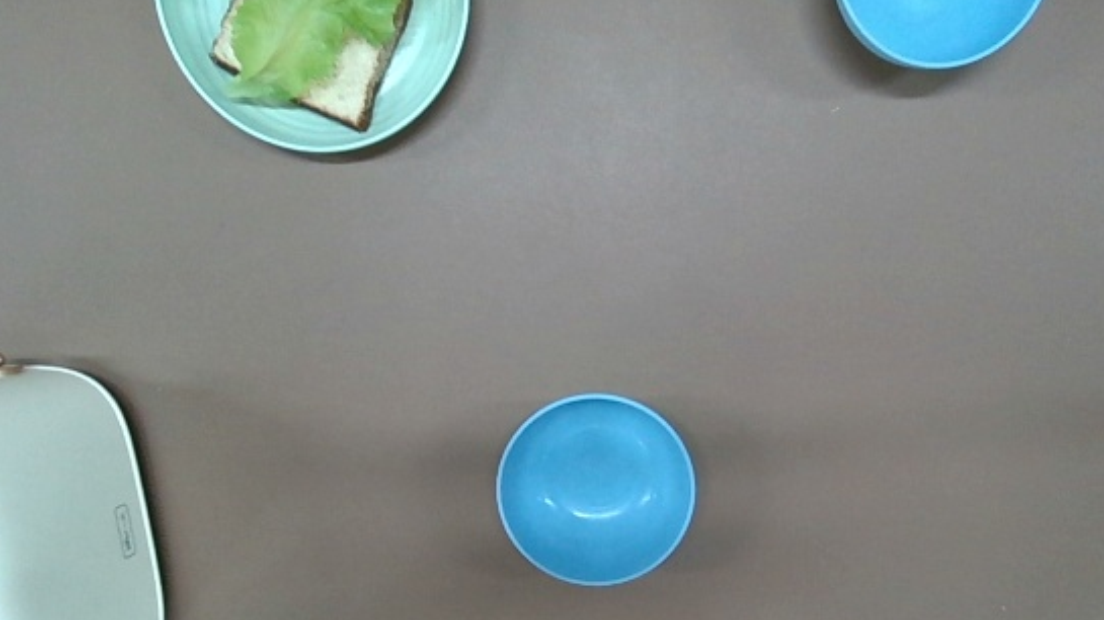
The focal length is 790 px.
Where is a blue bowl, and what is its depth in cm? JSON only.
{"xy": [594, 471], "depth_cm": 57.6}
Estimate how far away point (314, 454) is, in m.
0.579
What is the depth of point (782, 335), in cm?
56.3
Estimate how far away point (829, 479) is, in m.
0.586
